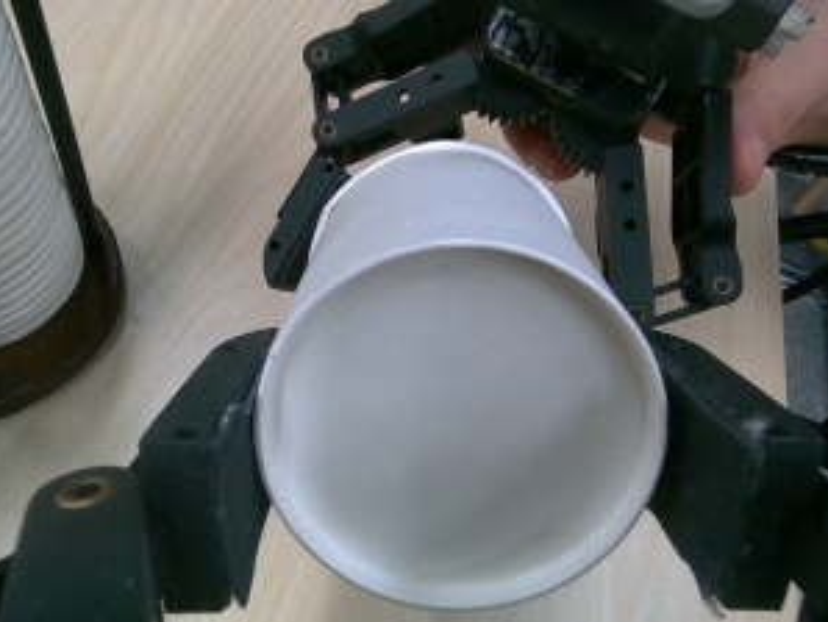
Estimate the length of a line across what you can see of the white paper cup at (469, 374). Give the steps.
Actual span ≈ 5.2 cm
Edge pixels: (275, 501), (603, 287)
Span in pixels = √((603 − 275)² + (501 − 287)²) = 392 px
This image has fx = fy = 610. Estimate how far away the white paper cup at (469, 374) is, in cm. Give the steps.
Distance from the camera = focal length × actual span / span in pixels = 610 × 5.2 / 392 = 8.1 cm
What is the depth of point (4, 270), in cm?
17.8
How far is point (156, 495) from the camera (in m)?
0.070
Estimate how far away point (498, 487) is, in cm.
8.4
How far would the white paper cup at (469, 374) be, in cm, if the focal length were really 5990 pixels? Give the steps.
Distance from the camera = focal length × actual span / span in pixels = 5990 × 5.2 / 392 = 79.5 cm
